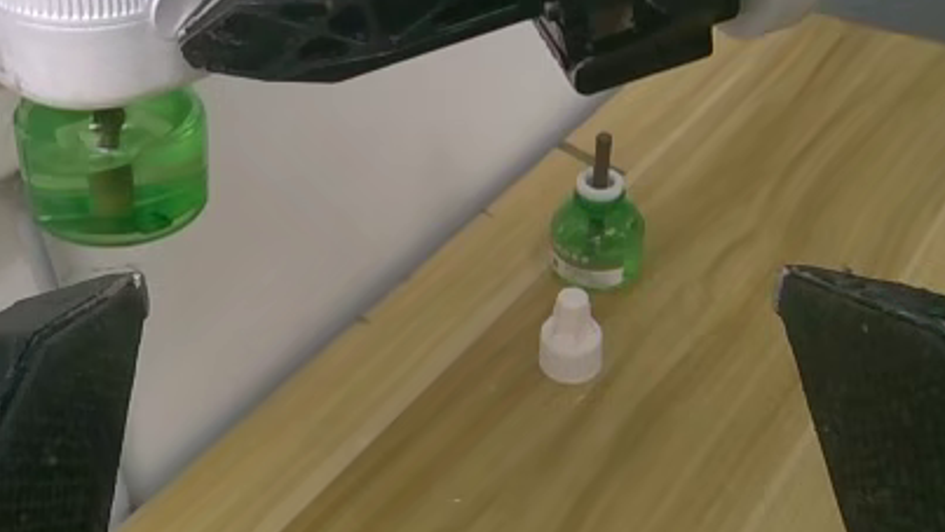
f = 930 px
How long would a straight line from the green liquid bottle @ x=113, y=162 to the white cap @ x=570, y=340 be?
26.2 centimetres

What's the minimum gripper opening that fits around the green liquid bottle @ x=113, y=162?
3.8 centimetres

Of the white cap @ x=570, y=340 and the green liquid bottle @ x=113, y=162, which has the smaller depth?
The green liquid bottle

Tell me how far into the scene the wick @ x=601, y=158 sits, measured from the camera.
43.2 centimetres

